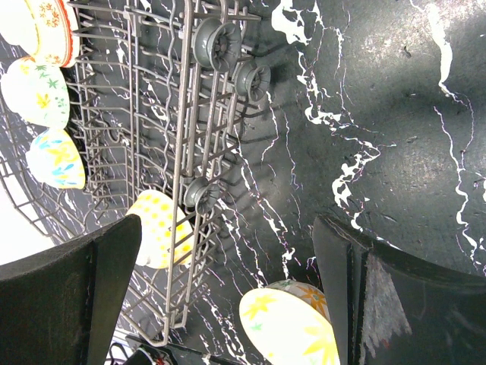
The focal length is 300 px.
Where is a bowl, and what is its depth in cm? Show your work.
Pixel: (55, 163)
Edges: (41, 134), (66, 188)
Size in pixels = √((66 − 41)² + (188 − 134)²) = 60 px
Real size ≈ 9.6 cm
Depth = focal length × real size / size in pixels = 300 × 9.6 / 60 = 48.0 cm
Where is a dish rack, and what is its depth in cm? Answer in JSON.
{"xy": [156, 114], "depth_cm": 37.0}
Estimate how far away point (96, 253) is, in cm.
10.0
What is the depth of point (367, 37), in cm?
21.0
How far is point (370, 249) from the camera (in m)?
0.096
